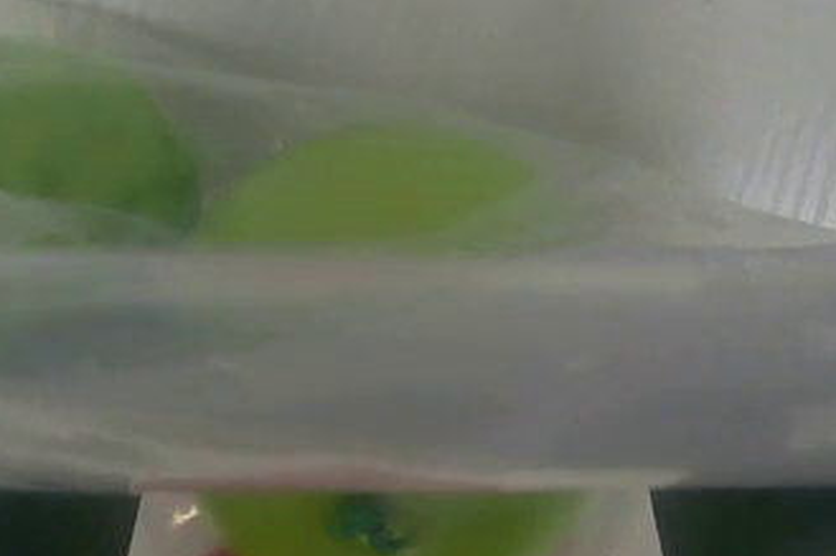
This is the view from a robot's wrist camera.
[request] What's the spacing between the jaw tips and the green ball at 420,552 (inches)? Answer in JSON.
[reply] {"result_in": 1.5}
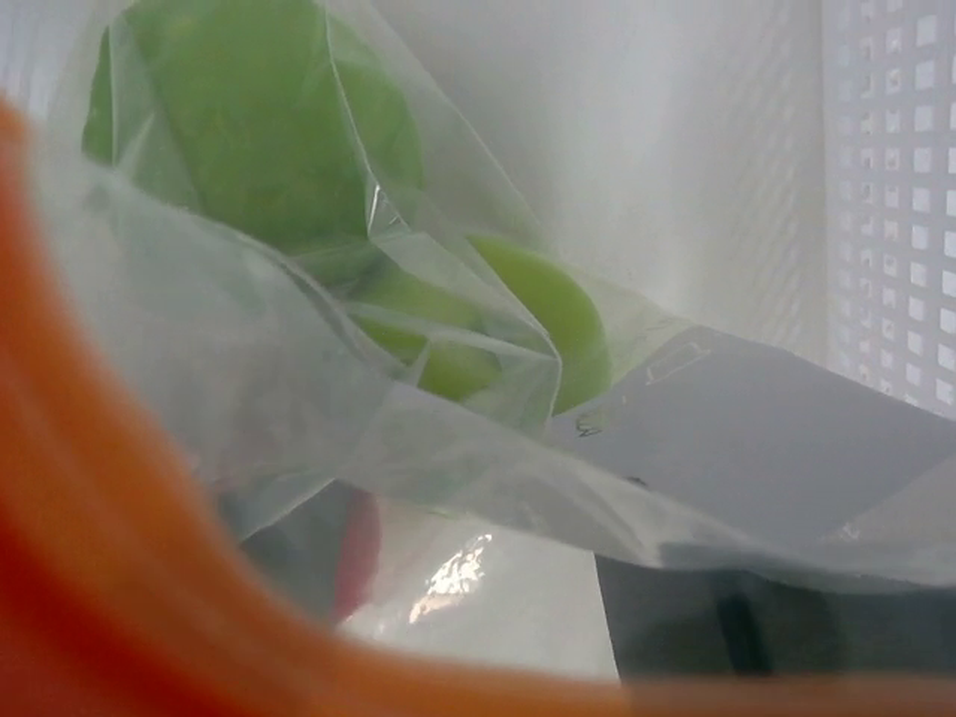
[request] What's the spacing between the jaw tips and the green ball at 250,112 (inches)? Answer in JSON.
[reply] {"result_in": 4.4}
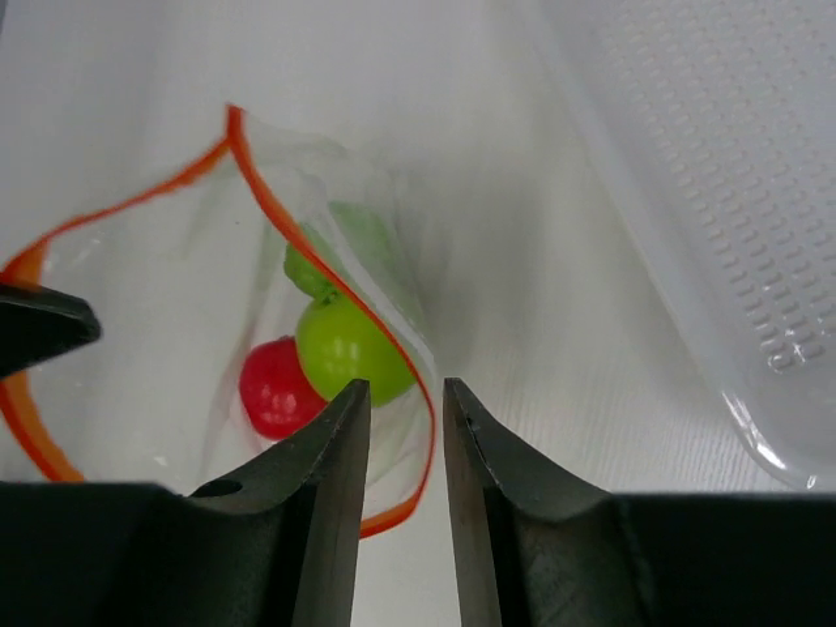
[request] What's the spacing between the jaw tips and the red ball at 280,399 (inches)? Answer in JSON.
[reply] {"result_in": 8.2}
